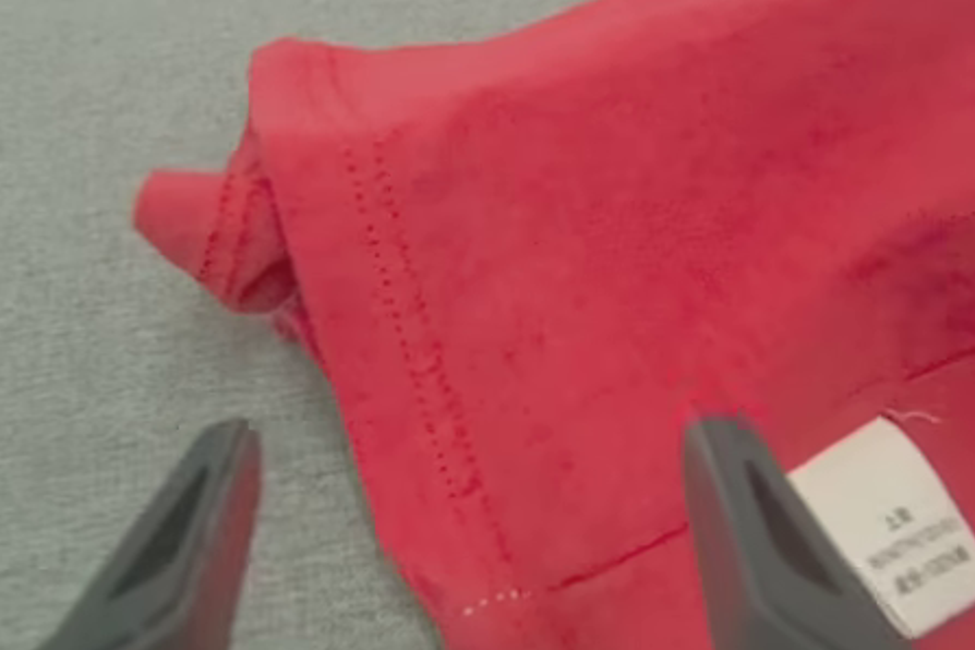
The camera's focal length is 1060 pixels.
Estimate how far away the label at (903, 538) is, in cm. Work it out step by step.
Actual span ~ 3.2 cm
Endpoints: (839, 441), (955, 615)
Apparent span = sqrt((955 - 839)**2 + (615 - 441)**2) = 209 px
Distance from the camera = focal length * actual span / apparent span = 1060 * 3.2 / 209 = 16.2 cm
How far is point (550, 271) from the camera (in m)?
0.177
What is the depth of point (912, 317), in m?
0.181
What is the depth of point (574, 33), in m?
0.183
